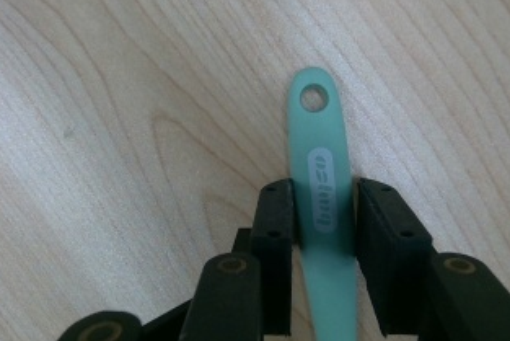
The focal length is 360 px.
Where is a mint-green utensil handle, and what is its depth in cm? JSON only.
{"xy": [318, 157], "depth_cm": 9.7}
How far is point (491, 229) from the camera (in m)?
0.115
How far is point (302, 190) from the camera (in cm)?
9.2
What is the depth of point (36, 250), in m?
0.114
